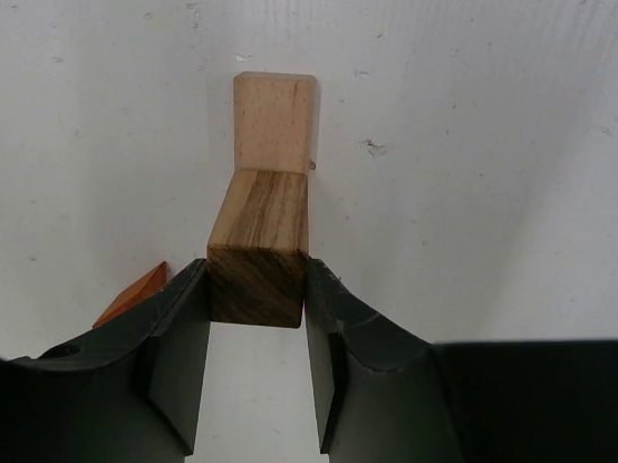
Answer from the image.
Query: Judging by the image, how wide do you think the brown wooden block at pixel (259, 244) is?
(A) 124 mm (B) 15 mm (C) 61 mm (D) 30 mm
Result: D
